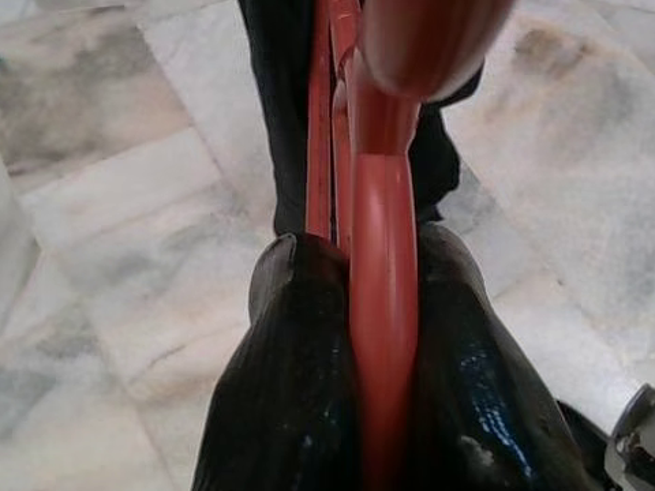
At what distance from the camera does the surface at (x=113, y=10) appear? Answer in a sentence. I'd say 0.933 m.
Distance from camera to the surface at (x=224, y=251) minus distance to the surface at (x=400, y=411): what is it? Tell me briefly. 0.741 m, approximately.
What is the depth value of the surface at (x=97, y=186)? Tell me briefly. 0.851 m.
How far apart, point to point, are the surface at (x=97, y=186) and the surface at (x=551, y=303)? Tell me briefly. Approximately 0.686 m.
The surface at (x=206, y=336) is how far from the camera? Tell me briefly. About 0.770 m.
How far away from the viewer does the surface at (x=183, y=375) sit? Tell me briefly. Estimated at 0.757 m.
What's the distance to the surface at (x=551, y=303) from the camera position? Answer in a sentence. Its depth is about 0.737 m.
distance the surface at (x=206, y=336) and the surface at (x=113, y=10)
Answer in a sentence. I get 0.592 m.
